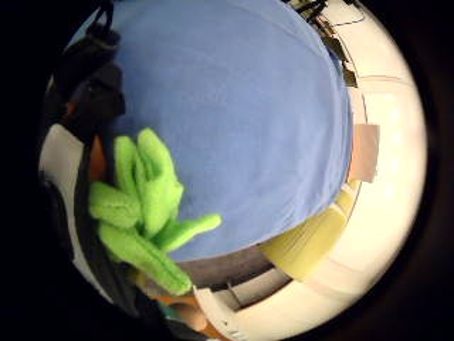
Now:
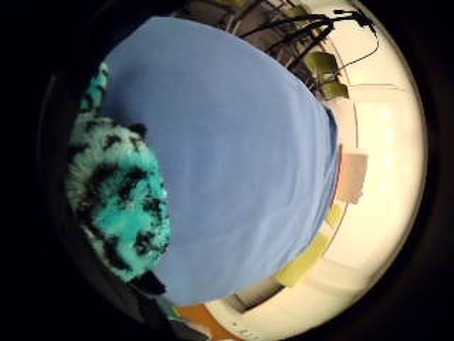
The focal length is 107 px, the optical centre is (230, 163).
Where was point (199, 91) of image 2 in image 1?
out of view
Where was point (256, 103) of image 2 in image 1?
out of view
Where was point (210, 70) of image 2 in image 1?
out of view
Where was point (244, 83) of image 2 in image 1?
out of view
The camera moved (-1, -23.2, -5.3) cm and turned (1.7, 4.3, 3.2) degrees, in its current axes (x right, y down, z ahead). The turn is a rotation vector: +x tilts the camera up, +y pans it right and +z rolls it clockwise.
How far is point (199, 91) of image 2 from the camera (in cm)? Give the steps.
Same point in image 1: out of view, so can't triangulate
Depth ≈ 6.2 cm
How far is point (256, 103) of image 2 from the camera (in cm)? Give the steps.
Same point in image 1: out of view, so can't triangulate
Depth ≈ 8.6 cm
